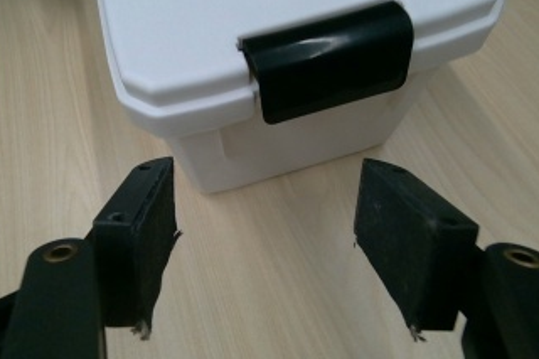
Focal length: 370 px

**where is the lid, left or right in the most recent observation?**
Left.

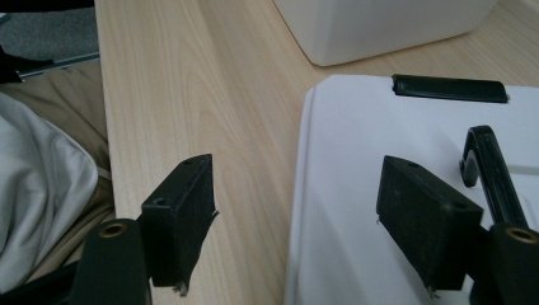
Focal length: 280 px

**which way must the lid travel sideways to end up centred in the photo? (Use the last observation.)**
Left.

